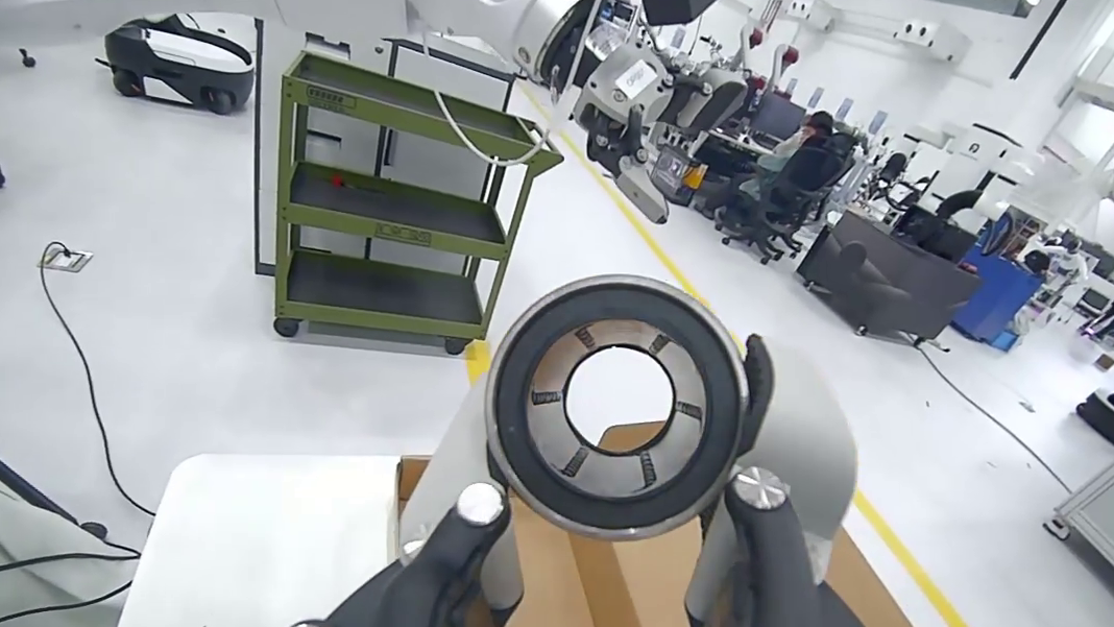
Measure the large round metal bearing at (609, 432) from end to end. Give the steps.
True size ≈ 5.1 cm
Endpoints: (590, 534), (639, 278)
Apparent size = √((639 - 590)² + (534 - 278)²) = 261 px
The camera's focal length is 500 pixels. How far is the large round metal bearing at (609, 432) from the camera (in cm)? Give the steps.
Depth = focal length · true size / apparent size = 500 · 5.1 / 261 = 9.8 cm
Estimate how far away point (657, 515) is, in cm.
9.8
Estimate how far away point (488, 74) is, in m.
1.445
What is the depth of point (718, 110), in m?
0.410
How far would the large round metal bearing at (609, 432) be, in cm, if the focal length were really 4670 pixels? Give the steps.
Depth = focal length · true size / apparent size = 4670 · 5.1 / 261 = 91.3 cm
